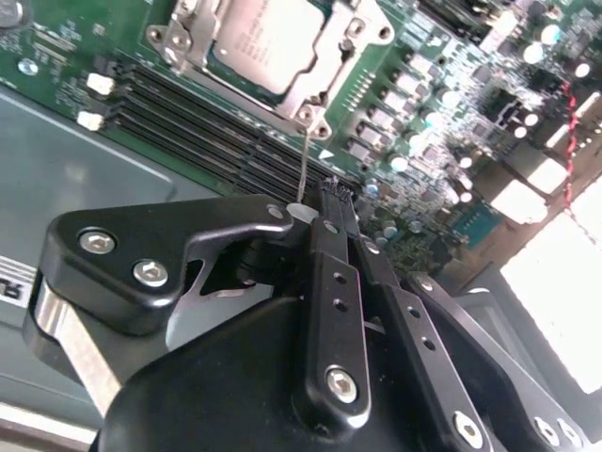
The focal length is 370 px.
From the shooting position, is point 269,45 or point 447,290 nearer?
point 269,45

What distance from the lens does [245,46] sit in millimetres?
173

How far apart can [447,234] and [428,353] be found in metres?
0.169

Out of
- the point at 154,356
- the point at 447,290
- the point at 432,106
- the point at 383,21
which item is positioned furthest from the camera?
the point at 447,290

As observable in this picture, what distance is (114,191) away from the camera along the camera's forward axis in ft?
0.591

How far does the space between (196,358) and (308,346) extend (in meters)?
0.020

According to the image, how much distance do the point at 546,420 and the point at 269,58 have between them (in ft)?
0.553

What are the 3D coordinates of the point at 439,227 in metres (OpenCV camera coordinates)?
(0.087, 0.002, 0.232)

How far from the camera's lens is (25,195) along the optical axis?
0.512ft

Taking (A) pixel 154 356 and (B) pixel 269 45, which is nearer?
(A) pixel 154 356

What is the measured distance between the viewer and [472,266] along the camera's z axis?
0.717 ft

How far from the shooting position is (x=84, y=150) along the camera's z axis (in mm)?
192

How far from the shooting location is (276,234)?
0.354 ft

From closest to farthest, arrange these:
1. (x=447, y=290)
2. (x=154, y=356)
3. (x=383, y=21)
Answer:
(x=154, y=356), (x=383, y=21), (x=447, y=290)

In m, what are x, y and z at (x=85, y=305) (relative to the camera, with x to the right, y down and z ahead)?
(-0.040, 0.015, 0.069)

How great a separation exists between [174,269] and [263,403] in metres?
0.031

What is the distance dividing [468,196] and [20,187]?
0.716 ft

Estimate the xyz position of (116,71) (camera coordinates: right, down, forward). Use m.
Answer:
(-0.087, -0.072, 0.174)

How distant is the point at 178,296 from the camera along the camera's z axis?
0.071m

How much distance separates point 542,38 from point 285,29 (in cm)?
11.8

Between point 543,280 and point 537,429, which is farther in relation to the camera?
point 543,280

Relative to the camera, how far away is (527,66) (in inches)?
7.19

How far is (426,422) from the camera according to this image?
0.215ft
